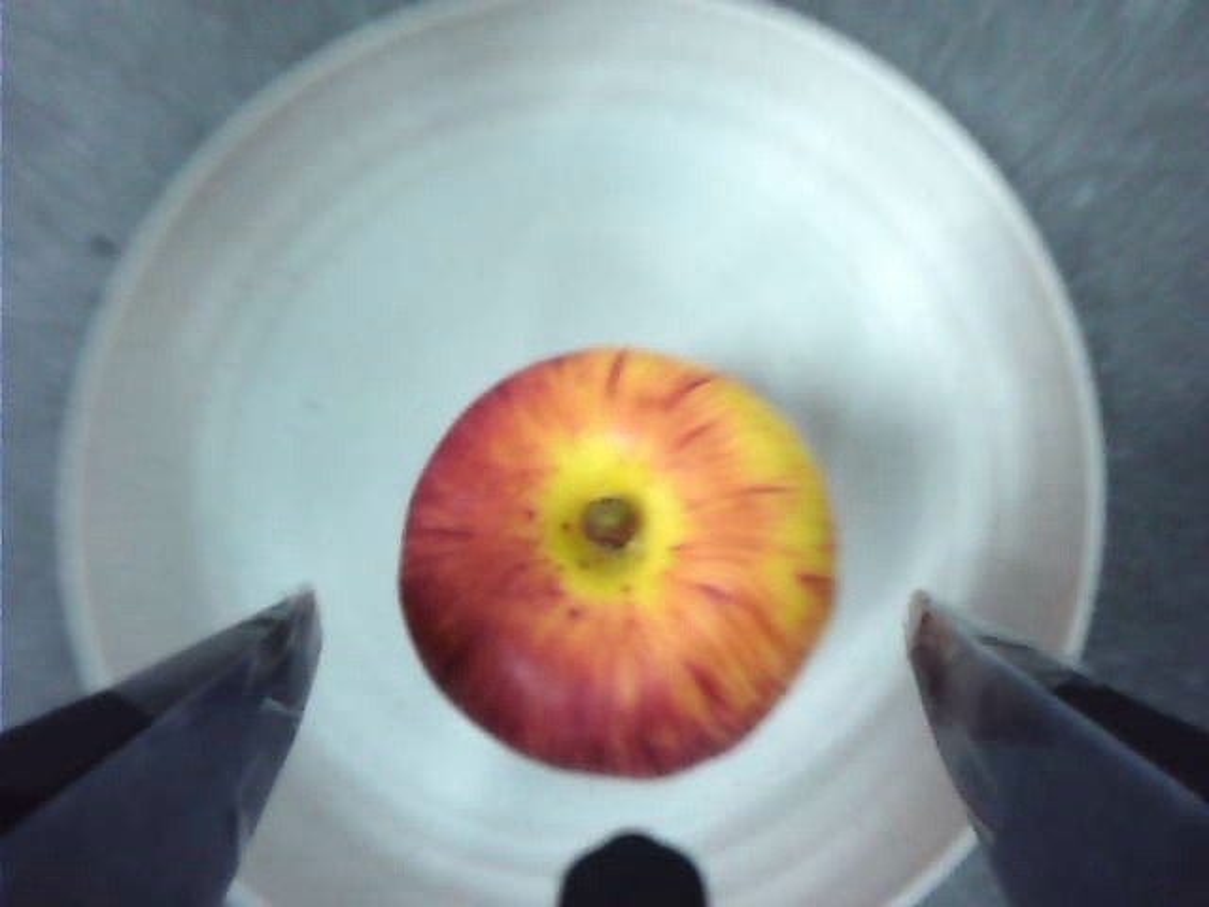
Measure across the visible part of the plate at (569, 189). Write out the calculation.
Actual span ≈ 23.6 cm
Edge pixels: (63, 453), (1100, 453)
Apparent span = 1100 - 63 = 1037 px
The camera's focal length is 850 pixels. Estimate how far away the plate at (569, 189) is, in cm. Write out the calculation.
Depth = focal length × actual span / apparent span = 850 × 23.6 / 1037 = 19.3 cm
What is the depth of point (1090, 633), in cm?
17.4
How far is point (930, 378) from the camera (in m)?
0.183
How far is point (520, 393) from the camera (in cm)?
13.0
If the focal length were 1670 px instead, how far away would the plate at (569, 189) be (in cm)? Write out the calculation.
Depth = focal length × actual span / apparent span = 1670 × 23.6 / 1037 = 38.0 cm
